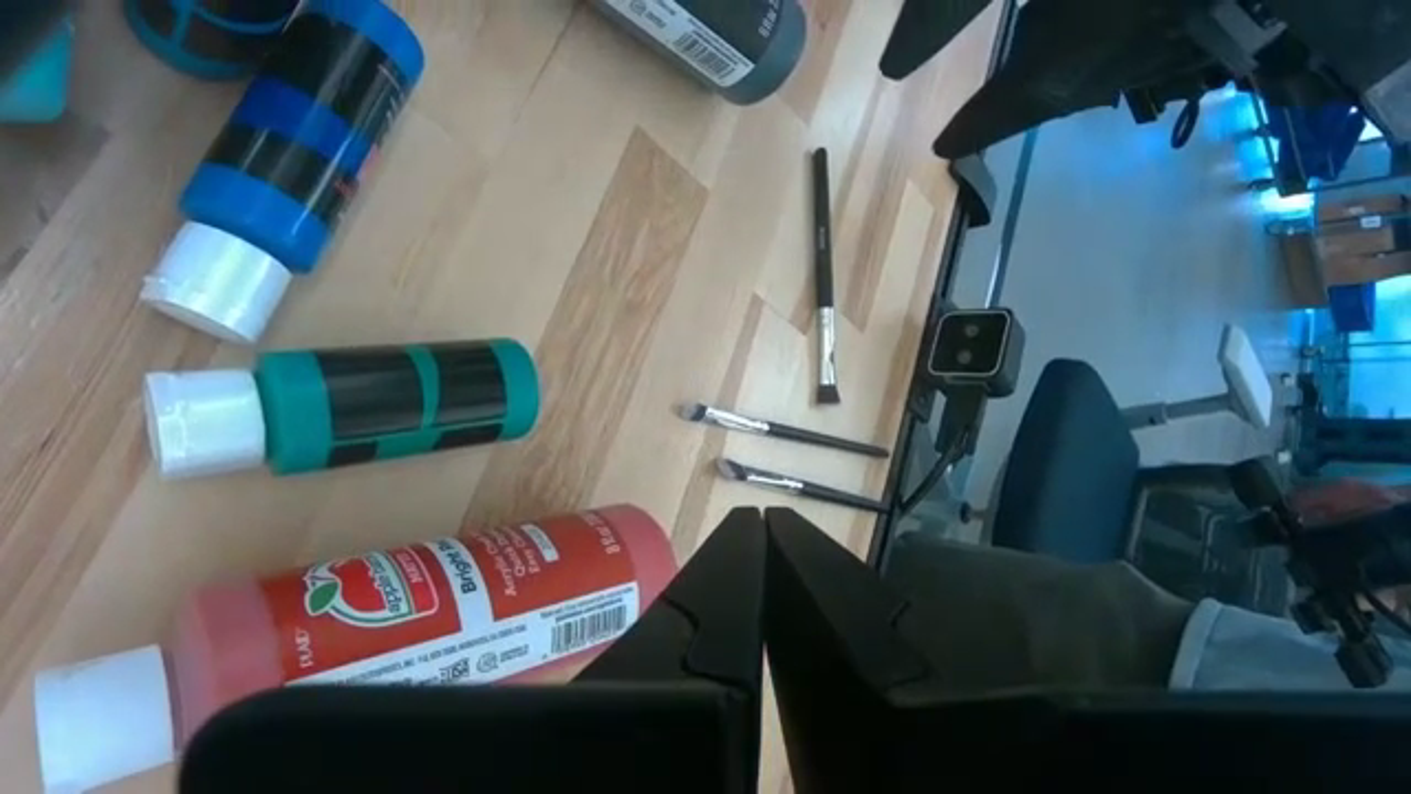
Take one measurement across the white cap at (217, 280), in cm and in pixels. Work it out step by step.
Actual size ≈ 2.5 cm
Edges: (194, 328), (238, 239)
Size in pixels = √((238 − 194)² + (328 − 239)²) = 99 px
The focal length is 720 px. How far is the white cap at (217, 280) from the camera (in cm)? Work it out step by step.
Depth = focal length × actual size ÷ size in pixels = 720 × 2.5 ÷ 99 = 18.2 cm
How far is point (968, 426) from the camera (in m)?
0.416
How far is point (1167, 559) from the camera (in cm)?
165.0
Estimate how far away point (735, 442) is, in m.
0.333
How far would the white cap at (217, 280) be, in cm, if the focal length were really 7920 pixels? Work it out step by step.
Depth = focal length × actual size ÷ size in pixels = 7920 × 2.5 ÷ 99 = 200.0 cm
